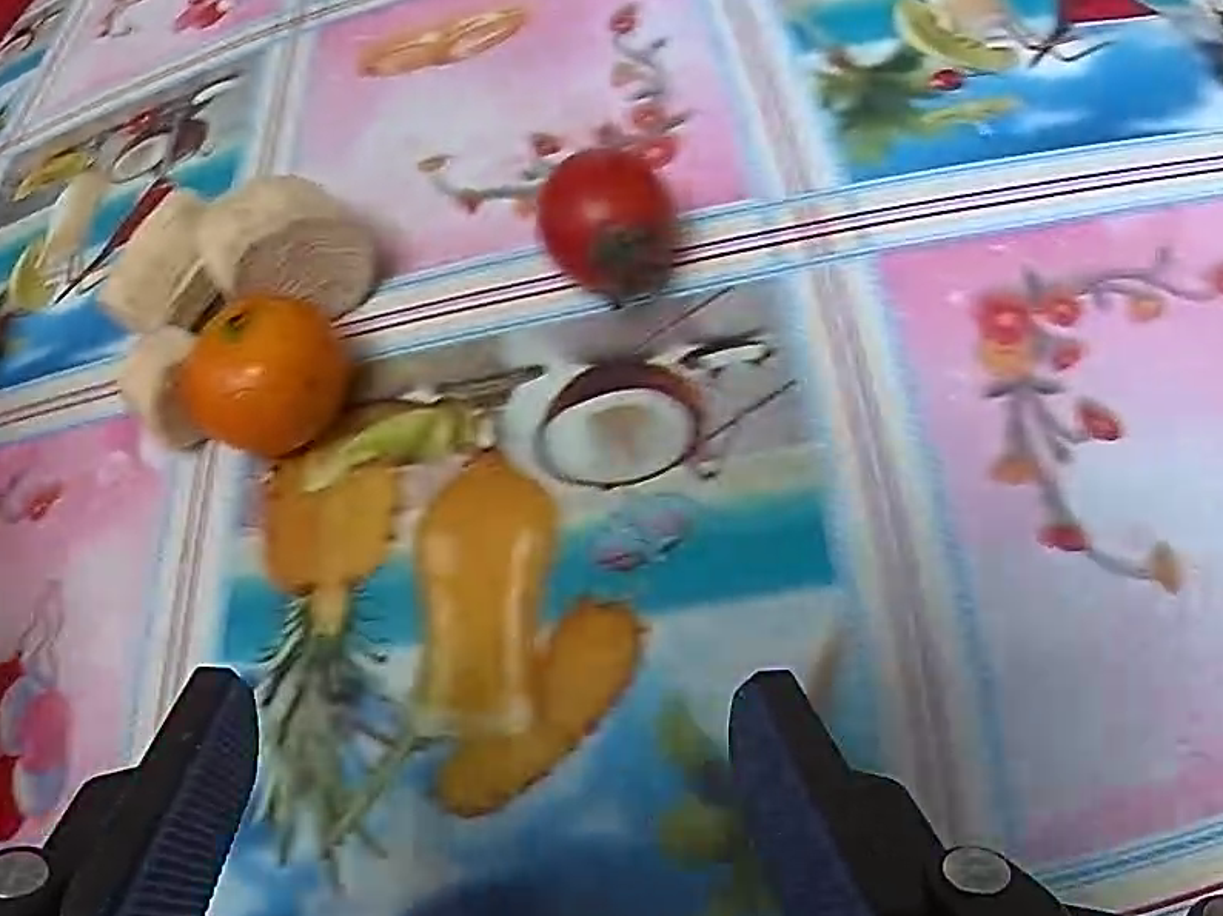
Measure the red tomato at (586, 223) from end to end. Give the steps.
Actual size ~ 2.8 cm
Opposite edges: (536, 223), (673, 223)
Size in pixels = 673 - 536 = 137 px
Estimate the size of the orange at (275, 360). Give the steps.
Actual size ~ 3.4 cm
Opposite edges: (227, 443), (308, 305)
Size in pixels = sqrt((308 - 227)**2 + (443 - 305)**2) = 160 px
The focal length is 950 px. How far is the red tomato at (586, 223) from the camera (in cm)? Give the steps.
Depth = focal length * actual size / size in pixels = 950 * 2.8 / 137 = 19.4 cm
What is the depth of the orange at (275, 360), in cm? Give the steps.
Depth = focal length * actual size / size in pixels = 950 * 3.4 / 160 = 20.2 cm
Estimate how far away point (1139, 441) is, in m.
0.145
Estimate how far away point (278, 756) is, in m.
0.170
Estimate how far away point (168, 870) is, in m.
0.083
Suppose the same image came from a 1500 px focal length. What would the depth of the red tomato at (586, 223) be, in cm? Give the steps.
Depth = focal length * actual size / size in pixels = 1500 * 2.8 / 137 = 30.7 cm
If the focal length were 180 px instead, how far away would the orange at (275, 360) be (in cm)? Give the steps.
Depth = focal length * actual size / size in pixels = 180 * 3.4 / 160 = 3.8 cm
